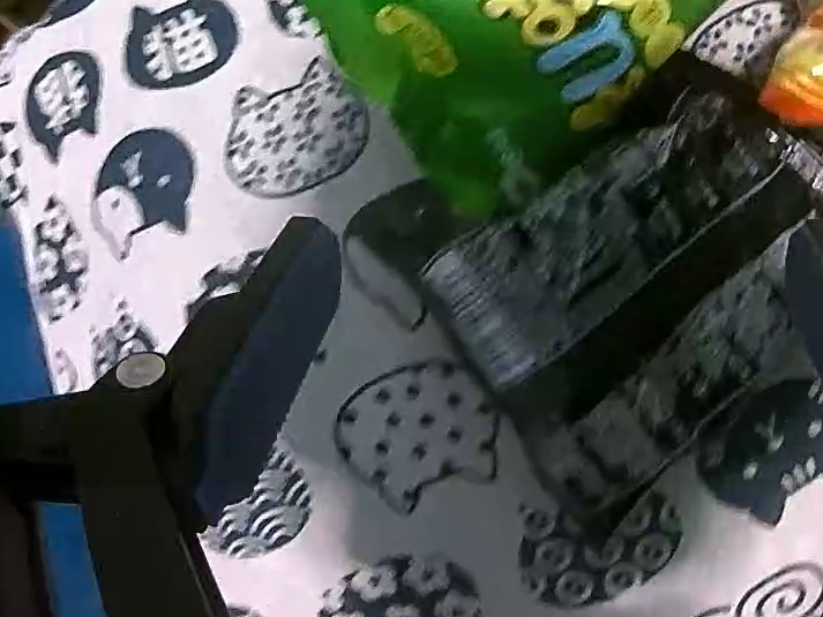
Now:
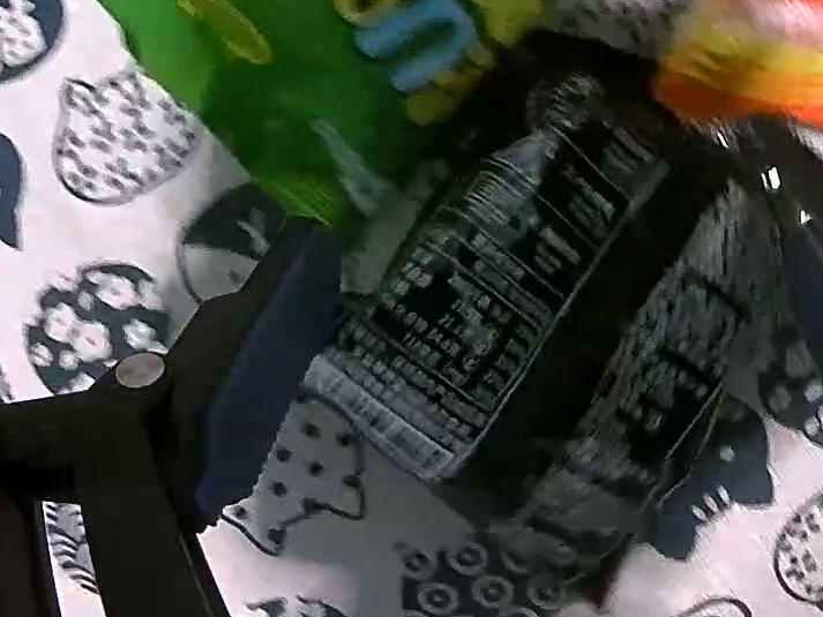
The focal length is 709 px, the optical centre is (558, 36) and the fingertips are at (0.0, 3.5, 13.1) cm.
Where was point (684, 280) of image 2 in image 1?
[758, 274]
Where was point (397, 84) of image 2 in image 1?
[565, 97]
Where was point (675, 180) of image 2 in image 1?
[772, 185]
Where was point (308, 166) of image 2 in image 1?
[467, 167]
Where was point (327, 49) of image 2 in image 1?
[506, 66]
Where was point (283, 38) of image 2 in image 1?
[468, 56]
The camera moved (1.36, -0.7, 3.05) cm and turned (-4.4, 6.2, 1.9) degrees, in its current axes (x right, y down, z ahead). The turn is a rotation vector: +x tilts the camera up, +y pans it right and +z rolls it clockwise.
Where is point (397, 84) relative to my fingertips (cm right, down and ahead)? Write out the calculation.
Match in image 1: (565, 97)
Lens distortion: small
Without the rotation = (565, 97) rotated by (4.4, -6.2, -1.9) degrees = (489, 44)
Parallax in x = 489 - 397 = 92 px
Pixels from centre = 489 - 558 = -69 px
Depth = (focal length * move right - pixels from centre * move ahead) / parallax = (709 * 1.36 - (-69) * 3.05) / 92 = (964.24 - (-210.45)) / 92 = 1174.69 / 92 = 12.8 cm
Right of the camera = (x - centre x) * depth / focal length = (397 - 558) * 12.8 / 709 = -2.9 cm
Down from the camera = (y - centre y) * depth / focal length = (84 - 36) * 12.8 / 709 = 0.9 cm
Offset = (right, down, depth) - fingertips = (-2.9, 0.9, 12.8) - (0.0, 3.5, 13.1) = (-2.9, -2.6, -0.3) cm
If I closed now, would that point be between the fingertips? no
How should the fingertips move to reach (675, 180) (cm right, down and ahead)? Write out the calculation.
Match in image 1: (772, 185)
Lens distortion: small
Without the rotation = (772, 185) rotated by (4.4, -6.2, -1.9) degrees = (692, 120)
Parallax in y = 120 - 180 = -60 px
Pixels from centre = 120 - 36 = 84 px
Depth = (focal length * move down - pixels from centre * move ahead) / parallax = (709 * (-0.7) - 84 * 3.05) / (-60) = (-496.3 - 256.2) / (-60) = -752.5 / (-60) = 12.5 cm
Right of the camera = (x - centre x) * depth / focal length = (675 - 558) * 12.5 / 709 = 2.1 cm
Down from the camera = (y - centre y) * depth / focal length = (180 - 36) * 12.5 / 709 = 2.5 cm
Offset = (right, down, depth) - fingertips = (2.1, 2.5, 12.5) - (0.0, 3.5, 13.1) = (2.1, -1.0, -0.6) cm
If I closed now, would that point be between the fingertips? maybe
